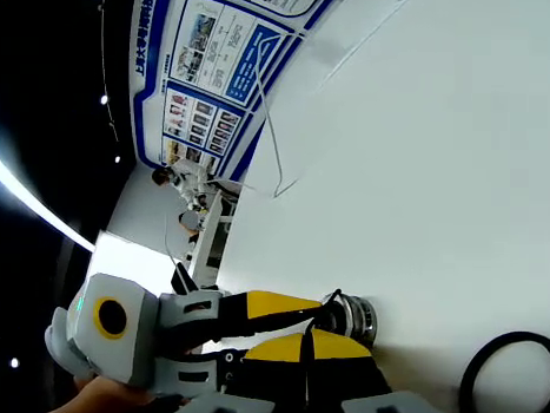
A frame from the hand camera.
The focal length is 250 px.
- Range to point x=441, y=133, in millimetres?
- 122 millimetres
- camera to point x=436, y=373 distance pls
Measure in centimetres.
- 7.3 centimetres
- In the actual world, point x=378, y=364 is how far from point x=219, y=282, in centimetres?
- 55.8 centimetres
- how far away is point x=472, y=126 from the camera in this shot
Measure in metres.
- 0.099 metres
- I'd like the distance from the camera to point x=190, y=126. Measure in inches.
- 125.2 inches
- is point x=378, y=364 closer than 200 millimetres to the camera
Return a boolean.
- true
